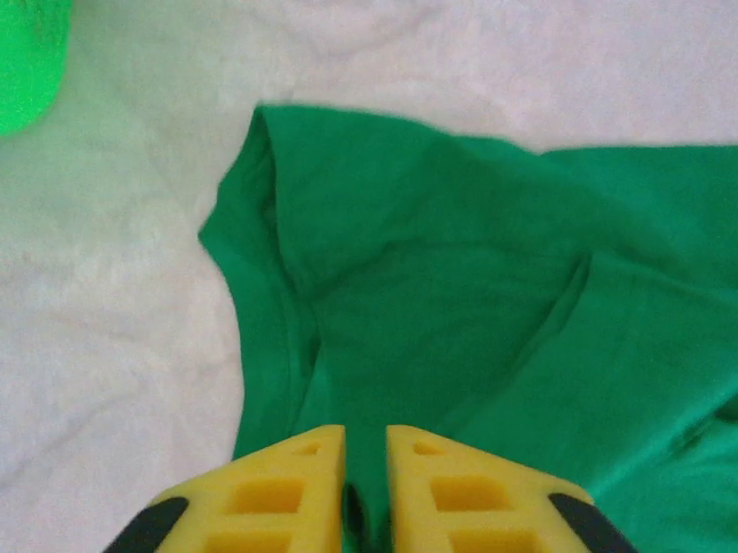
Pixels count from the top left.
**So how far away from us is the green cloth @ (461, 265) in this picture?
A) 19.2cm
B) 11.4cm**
A

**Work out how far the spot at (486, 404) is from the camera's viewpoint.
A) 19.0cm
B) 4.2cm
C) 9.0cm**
A

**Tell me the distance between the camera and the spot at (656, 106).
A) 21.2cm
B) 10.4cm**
A

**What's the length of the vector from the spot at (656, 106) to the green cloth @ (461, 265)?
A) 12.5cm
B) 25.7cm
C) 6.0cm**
A

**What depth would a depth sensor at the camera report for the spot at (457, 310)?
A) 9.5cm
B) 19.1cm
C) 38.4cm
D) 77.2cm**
B

